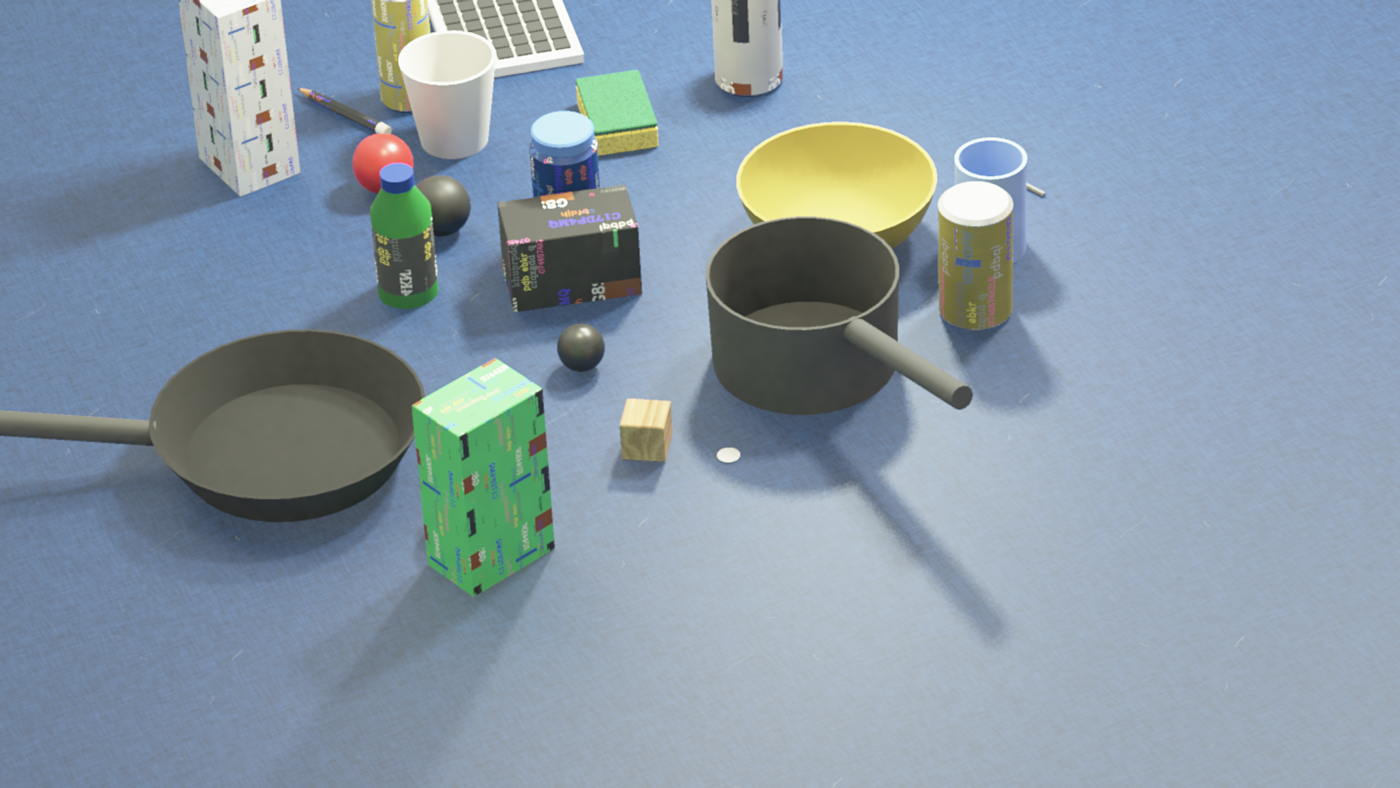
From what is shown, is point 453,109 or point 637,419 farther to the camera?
point 453,109

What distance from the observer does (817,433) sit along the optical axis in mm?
3815

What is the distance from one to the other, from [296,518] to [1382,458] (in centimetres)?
93.1

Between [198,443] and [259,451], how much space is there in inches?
2.22

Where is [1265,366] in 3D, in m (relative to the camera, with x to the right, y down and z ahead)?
(0.499, -0.024, 3.865)

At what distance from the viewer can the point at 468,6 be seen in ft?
14.282

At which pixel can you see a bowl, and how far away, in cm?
[840, 178], 408.3 cm

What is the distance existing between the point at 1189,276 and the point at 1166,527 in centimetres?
36.0

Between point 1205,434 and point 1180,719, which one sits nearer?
point 1180,719

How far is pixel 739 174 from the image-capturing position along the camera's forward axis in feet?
13.170

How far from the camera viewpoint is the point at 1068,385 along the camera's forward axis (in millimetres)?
3855

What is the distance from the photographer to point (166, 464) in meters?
3.743

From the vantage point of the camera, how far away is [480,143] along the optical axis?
4.175 meters

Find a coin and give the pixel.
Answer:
[728, 455]

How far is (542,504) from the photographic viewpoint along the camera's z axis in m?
3.666

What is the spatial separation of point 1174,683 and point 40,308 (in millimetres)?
1136

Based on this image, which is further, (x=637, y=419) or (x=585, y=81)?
(x=585, y=81)

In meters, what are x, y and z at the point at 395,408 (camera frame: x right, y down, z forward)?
(-0.267, 0.013, 3.846)

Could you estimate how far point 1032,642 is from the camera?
3.584 m
